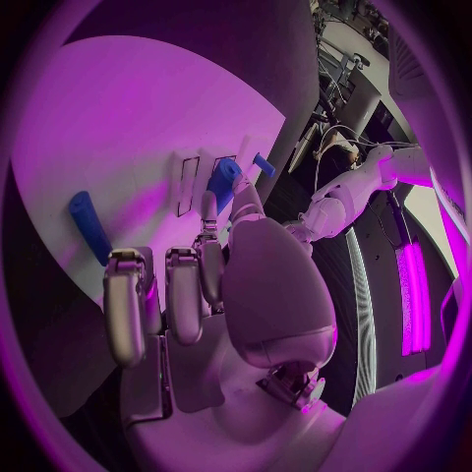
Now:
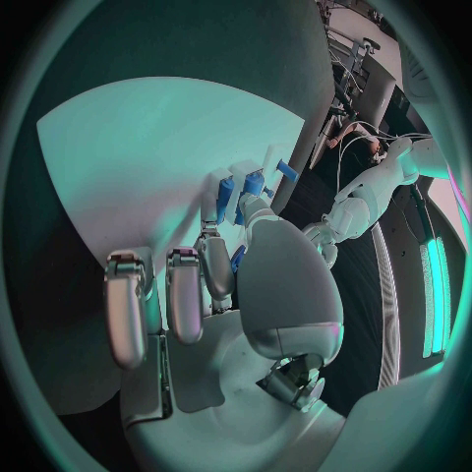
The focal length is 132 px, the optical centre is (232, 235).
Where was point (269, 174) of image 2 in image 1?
[245, 167]
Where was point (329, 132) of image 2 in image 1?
[310, 138]
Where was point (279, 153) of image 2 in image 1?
[257, 146]
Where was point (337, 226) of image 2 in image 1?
[312, 225]
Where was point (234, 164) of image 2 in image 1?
[203, 147]
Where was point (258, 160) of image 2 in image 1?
[231, 148]
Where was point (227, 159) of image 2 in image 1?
[196, 140]
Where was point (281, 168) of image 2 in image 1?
[259, 163]
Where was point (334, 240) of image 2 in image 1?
[310, 238]
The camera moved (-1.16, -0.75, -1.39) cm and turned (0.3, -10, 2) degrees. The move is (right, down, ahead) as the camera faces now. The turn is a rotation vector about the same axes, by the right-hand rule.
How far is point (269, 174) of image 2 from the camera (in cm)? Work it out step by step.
In image 1: (245, 167)
Lens distortion: too large to triangulate
Depth by eye: about 22.8 cm
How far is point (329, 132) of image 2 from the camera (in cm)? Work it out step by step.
In image 1: (310, 138)
Lens distortion: too large to triangulate
Depth by eye: about 107.3 cm
